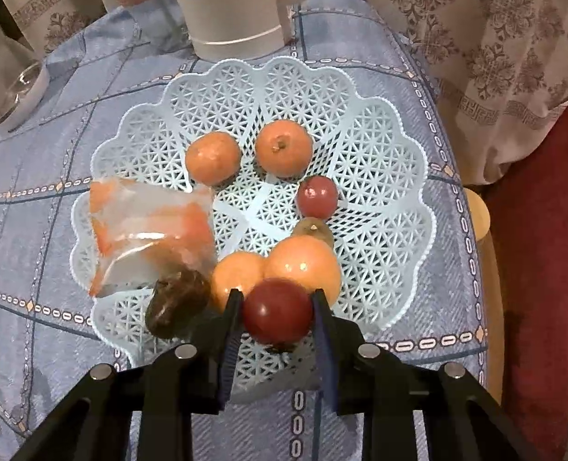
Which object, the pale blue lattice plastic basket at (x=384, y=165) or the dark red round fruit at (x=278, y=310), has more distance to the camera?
The pale blue lattice plastic basket is the farther one.
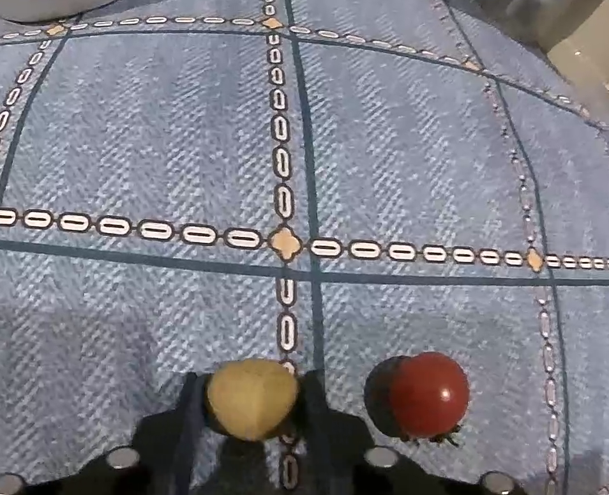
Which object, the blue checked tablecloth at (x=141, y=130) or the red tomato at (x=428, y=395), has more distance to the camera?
The blue checked tablecloth is the farther one.
